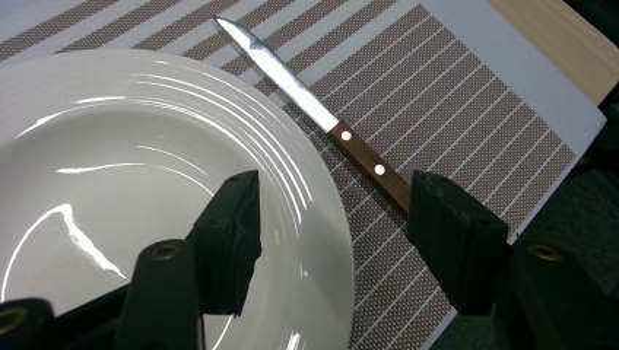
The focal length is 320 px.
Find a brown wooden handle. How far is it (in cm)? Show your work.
Position in the image: (387, 181)
Edges: (365, 177), (382, 161)
Span in pixels = sqrt((382 - 365)^2 + (177 - 161)^2) = 23 px
True span ≈ 1.3 cm
Depth = focal length * true span / span in pixels = 320 * 1.3 / 23 = 18.1 cm
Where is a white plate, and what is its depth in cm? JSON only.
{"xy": [132, 126], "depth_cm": 16.0}
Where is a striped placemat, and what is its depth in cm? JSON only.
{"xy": [386, 64], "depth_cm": 21.4}
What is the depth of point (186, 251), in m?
0.07
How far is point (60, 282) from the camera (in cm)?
15.0
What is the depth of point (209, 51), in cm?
20.1
